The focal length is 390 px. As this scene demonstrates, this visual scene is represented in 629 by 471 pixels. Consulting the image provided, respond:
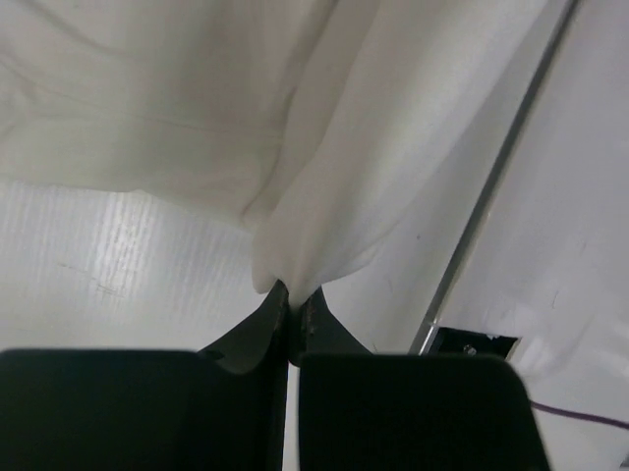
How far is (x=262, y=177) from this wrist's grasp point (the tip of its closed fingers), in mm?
142

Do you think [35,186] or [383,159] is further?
[35,186]

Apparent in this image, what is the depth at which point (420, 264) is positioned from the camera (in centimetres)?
35.0

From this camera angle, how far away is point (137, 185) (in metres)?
0.247

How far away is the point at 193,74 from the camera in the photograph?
0.237 m

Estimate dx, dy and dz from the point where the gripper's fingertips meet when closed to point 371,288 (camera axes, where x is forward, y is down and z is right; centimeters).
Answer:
(19.1, 2.7, 5.7)

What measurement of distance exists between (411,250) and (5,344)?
309 mm

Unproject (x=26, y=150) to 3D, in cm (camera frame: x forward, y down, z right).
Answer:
(22.1, -5.1, -16.7)

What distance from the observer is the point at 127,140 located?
0.777ft

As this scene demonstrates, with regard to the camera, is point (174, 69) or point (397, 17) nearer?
point (397, 17)

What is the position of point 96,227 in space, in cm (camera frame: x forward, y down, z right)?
(24.8, -0.8, -14.1)

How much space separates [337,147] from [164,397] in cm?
18.3

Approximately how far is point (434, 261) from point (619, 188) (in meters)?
0.227

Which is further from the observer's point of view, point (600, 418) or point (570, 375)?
point (600, 418)

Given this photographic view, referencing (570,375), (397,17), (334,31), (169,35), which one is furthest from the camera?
(570,375)

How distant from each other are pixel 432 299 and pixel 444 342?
0.173 feet

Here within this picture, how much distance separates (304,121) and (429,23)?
11.1cm

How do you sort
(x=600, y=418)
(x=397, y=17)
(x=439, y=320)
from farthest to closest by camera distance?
(x=600, y=418) → (x=439, y=320) → (x=397, y=17)

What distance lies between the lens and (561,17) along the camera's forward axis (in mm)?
314

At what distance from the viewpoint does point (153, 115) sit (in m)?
0.237

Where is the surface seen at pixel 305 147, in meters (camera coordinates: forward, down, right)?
(0.268, -0.063, -0.006)

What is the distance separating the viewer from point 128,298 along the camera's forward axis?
0.270 metres

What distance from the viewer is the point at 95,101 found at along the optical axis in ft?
0.737

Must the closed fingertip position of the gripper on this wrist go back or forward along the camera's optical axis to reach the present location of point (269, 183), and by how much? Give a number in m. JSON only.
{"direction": "forward", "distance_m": 0.126}

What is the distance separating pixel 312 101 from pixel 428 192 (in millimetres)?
129

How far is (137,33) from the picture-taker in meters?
0.220

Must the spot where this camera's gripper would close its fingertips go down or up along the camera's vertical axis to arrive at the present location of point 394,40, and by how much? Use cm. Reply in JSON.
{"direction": "up", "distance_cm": 11.0}
